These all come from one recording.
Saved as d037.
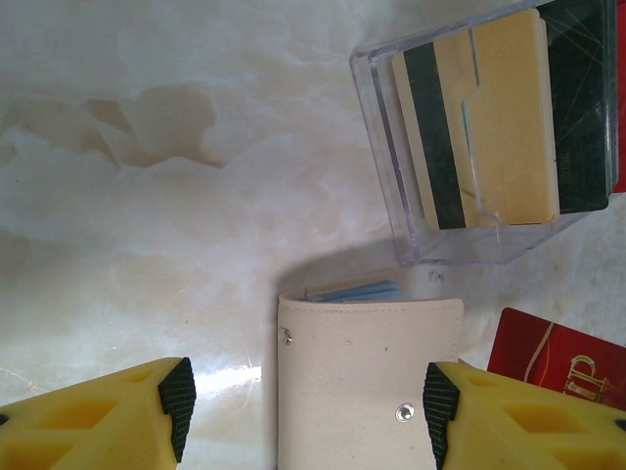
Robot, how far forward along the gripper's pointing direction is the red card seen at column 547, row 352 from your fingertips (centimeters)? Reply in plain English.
About 5.0 cm along the axis.
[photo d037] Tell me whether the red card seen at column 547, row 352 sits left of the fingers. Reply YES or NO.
NO.
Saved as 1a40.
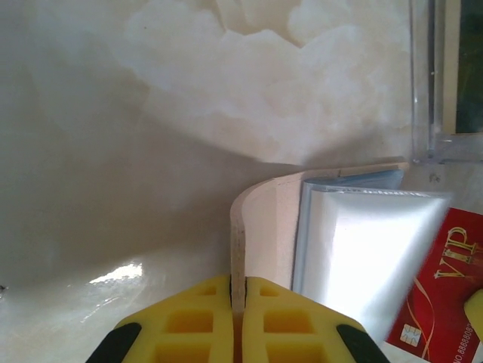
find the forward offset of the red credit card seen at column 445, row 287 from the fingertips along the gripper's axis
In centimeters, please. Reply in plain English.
About 4.1 cm.
